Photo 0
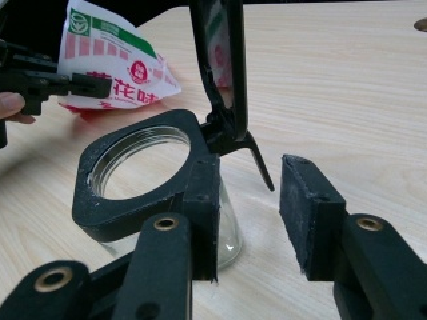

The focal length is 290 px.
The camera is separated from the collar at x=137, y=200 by 5.3 in.
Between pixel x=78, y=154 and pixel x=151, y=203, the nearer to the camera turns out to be pixel x=151, y=203.
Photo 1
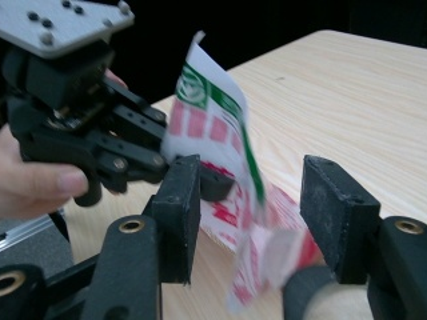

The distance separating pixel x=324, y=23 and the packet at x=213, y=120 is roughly 62.3 in.
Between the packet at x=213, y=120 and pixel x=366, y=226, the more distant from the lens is the packet at x=213, y=120.
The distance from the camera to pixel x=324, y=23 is 57.4 in.
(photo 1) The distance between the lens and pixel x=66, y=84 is 5.8 in.
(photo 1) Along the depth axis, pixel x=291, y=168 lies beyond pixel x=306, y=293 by 7.3 in.
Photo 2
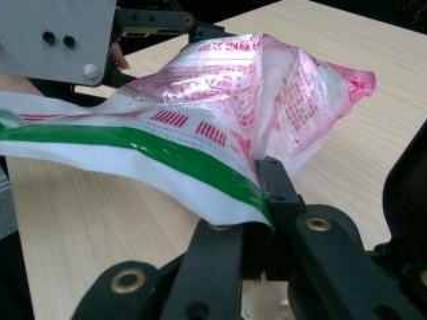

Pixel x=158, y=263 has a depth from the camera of 9.1 in.
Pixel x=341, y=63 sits 16.1 in from the camera.
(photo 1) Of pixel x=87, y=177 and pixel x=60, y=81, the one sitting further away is pixel x=87, y=177.
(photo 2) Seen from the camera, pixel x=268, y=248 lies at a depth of 3.1 in.
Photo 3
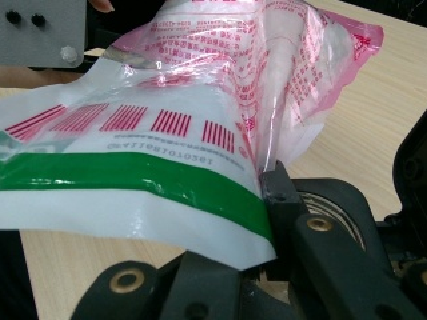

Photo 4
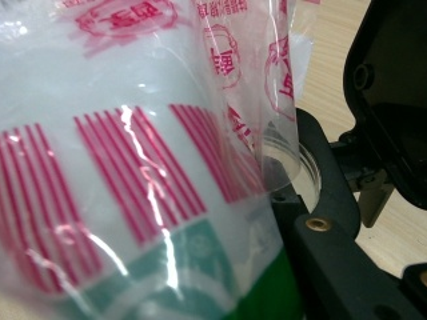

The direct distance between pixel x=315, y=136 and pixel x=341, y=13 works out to 12.6 in.
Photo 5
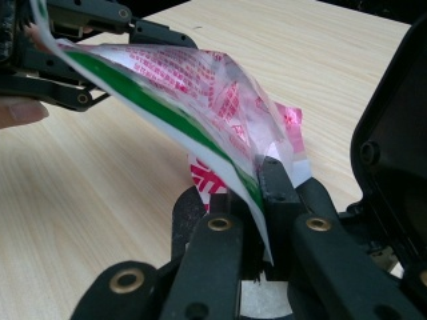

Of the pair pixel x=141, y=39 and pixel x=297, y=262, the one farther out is pixel x=141, y=39.
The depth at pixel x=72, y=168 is 10.9 in.
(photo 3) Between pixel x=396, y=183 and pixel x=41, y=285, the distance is 9.4 in.
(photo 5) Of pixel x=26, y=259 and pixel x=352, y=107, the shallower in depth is pixel x=26, y=259.
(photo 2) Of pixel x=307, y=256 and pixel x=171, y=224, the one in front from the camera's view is pixel x=307, y=256.
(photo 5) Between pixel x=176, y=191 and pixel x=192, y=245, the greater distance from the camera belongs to pixel x=176, y=191.
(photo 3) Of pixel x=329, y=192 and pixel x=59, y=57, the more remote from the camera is pixel x=329, y=192.
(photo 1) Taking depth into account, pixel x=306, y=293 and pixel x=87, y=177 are 5.5 in apart.
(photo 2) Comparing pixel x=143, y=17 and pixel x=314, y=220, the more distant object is pixel x=143, y=17.
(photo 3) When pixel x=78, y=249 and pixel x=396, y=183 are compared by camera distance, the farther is pixel x=78, y=249.
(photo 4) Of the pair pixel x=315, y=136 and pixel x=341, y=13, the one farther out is pixel x=341, y=13.
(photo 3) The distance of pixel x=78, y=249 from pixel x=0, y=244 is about 5.7 in.
